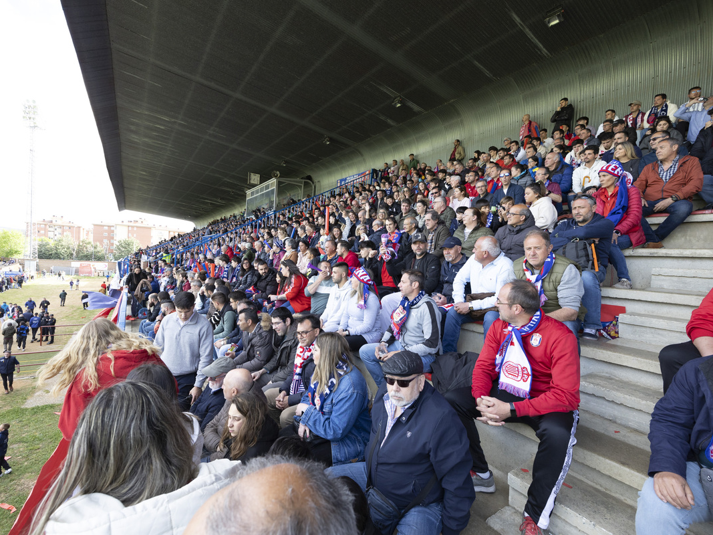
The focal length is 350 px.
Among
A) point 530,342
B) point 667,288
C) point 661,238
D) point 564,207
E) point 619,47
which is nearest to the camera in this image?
point 530,342

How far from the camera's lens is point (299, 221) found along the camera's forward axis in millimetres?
12943

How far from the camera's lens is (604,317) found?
359 centimetres

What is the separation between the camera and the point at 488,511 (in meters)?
2.44

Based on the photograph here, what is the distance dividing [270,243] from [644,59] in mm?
10739

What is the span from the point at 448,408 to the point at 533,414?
1.91 feet

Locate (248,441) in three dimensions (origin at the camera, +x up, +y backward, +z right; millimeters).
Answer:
(-1269, -2498, -789)

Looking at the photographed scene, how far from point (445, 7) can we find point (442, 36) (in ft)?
3.31

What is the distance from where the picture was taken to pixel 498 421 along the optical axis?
2.35 metres

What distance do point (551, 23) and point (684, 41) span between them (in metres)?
2.83

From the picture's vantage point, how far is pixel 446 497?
6.51ft

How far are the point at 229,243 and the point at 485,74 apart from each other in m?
13.2

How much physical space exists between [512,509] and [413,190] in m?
8.19

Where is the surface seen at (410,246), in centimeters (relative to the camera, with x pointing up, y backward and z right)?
(37, -610, 93)

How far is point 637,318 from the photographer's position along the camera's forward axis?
3272mm

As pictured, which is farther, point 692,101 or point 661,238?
point 692,101

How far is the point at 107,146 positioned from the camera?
59.6 feet

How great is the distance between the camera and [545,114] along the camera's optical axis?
10365 mm

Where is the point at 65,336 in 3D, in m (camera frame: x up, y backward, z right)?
(-3.53, -17.02, -14.86)

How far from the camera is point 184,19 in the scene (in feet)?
27.7

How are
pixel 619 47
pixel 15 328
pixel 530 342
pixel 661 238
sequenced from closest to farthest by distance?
pixel 530 342 → pixel 661 238 → pixel 619 47 → pixel 15 328

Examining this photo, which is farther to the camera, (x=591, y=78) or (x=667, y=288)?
(x=591, y=78)

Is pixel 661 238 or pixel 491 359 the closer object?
pixel 491 359
